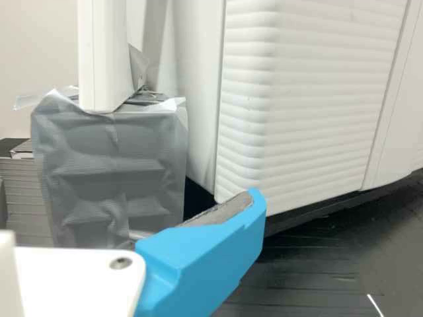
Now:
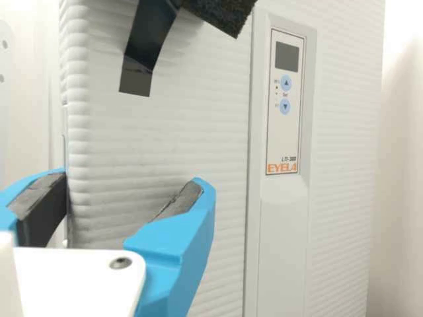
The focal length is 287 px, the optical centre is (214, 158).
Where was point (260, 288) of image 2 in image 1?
out of view
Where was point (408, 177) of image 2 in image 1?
out of view
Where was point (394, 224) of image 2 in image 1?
out of view
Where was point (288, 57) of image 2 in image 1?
out of view
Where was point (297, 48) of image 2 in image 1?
out of view
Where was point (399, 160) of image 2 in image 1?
out of view
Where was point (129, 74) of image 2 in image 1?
out of view
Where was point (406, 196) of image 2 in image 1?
out of view
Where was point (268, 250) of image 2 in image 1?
out of view
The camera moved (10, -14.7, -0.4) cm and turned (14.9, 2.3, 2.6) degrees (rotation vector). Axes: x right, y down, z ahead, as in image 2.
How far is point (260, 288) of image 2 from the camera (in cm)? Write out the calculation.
Same point in image 1: out of view, so can't triangulate
Estimated depth: about 20.2 cm
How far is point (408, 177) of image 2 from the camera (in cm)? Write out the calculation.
Same point in image 1: out of view, so can't triangulate
Estimated depth: about 31.2 cm
